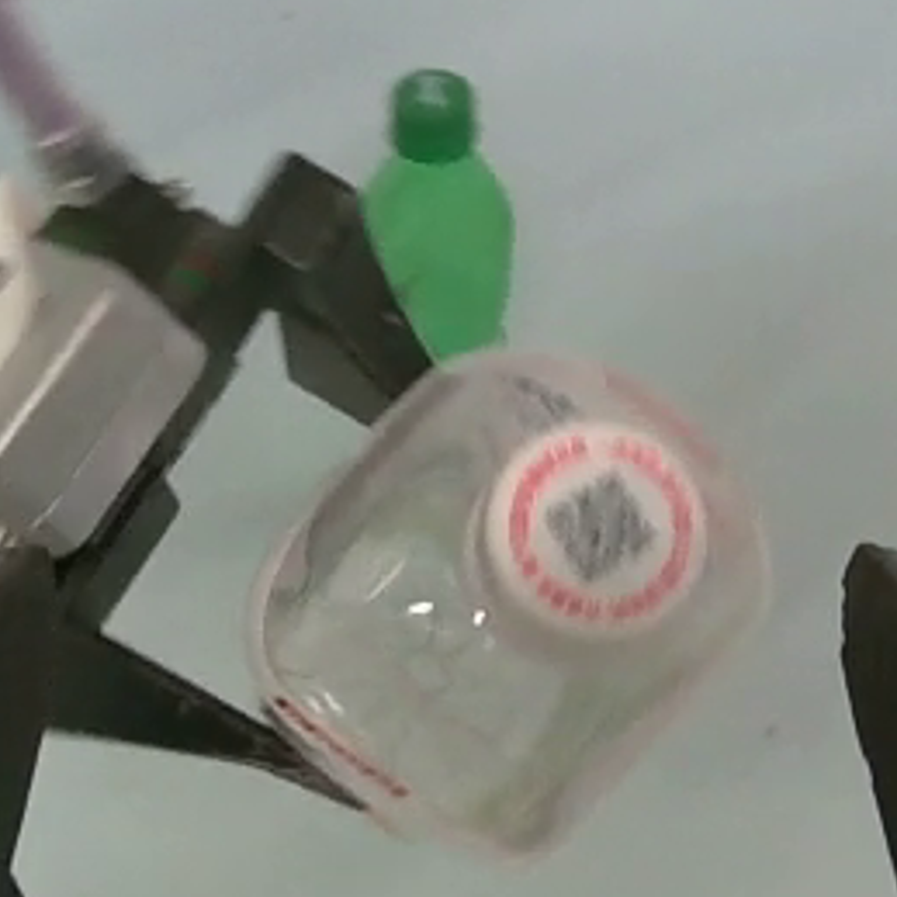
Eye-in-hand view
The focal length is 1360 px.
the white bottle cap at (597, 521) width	0.029 m
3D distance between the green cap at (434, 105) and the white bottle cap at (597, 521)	0.312 m
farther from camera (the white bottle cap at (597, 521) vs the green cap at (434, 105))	The green cap
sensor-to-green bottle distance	0.484 m
